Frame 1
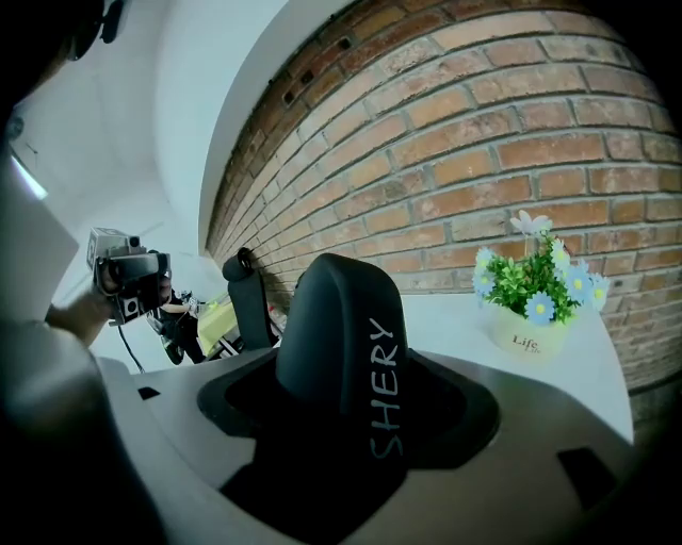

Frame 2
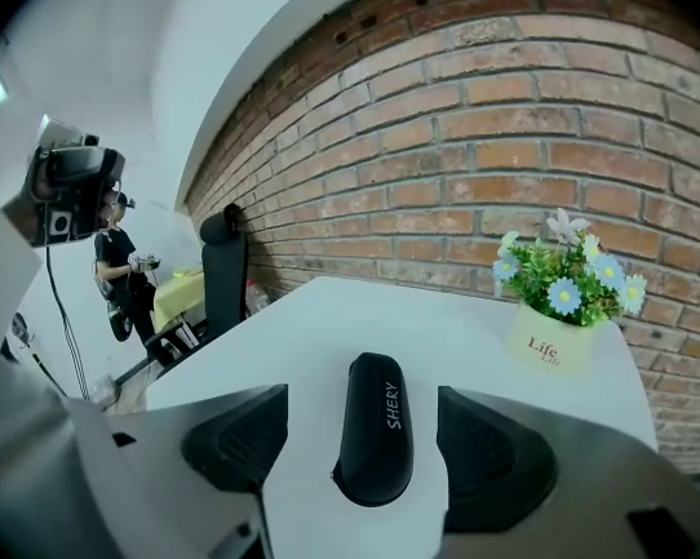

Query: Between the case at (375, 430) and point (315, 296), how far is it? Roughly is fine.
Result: 0.44 m.
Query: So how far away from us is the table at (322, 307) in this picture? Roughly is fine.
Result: 0.49 m.
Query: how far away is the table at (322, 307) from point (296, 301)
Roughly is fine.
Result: 0.10 m.
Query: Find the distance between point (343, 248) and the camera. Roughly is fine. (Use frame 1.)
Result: 0.49 m.
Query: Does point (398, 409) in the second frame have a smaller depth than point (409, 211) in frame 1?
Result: Yes.
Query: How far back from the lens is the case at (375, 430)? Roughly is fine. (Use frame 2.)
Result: 0.13 m.
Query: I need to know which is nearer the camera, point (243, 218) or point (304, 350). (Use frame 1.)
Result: Point (304, 350).
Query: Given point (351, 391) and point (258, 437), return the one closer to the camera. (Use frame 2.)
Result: Point (258, 437).
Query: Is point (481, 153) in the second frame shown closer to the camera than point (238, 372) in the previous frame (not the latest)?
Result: No.
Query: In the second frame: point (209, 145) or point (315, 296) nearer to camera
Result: Point (315, 296).
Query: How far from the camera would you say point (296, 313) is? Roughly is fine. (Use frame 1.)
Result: 0.10 m.
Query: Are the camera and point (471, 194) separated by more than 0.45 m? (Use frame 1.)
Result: No.
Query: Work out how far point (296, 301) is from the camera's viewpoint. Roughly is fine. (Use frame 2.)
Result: 0.55 m.
